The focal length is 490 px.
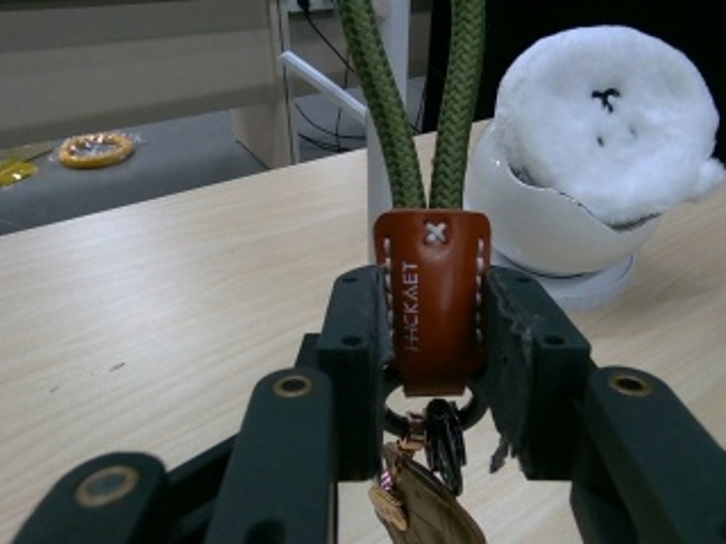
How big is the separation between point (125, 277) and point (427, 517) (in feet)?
1.081

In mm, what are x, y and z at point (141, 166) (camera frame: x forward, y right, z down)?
(1979, -861, -412)

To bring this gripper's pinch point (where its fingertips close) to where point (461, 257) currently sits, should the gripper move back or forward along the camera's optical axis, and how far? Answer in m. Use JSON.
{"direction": "back", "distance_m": 0.022}

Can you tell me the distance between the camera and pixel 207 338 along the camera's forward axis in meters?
0.312

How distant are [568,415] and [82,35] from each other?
1524mm

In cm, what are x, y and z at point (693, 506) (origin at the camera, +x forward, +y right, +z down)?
(4.8, 3.4, 2.4)

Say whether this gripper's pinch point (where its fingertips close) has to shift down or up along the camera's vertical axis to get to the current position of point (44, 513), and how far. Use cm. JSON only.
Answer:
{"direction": "down", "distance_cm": 1.8}

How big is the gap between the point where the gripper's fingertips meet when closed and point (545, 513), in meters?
0.168

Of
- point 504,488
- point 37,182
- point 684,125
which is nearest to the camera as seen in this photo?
point 504,488

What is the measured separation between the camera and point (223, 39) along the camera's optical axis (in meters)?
1.431

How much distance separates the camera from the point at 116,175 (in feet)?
6.276

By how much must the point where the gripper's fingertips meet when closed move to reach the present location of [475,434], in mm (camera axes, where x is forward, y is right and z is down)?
(146, 43, 79)

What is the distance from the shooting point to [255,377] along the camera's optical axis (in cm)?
28.7

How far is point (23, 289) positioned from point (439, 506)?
361 mm

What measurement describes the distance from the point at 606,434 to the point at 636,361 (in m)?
0.280

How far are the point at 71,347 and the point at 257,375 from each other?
0.379 feet

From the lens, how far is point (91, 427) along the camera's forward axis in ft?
0.851

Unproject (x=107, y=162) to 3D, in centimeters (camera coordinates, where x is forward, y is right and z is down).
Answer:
(193.9, -97.1, -42.0)

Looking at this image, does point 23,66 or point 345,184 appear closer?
point 345,184

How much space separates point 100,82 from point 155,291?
1.239m

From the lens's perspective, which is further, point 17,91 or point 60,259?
point 17,91

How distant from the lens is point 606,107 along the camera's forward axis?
299mm

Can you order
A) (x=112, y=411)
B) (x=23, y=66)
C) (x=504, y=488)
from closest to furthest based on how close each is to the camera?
(x=504, y=488), (x=112, y=411), (x=23, y=66)

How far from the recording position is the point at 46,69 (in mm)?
1266

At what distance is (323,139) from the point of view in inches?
82.30

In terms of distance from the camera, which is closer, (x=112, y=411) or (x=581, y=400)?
(x=581, y=400)

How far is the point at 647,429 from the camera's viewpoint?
58mm
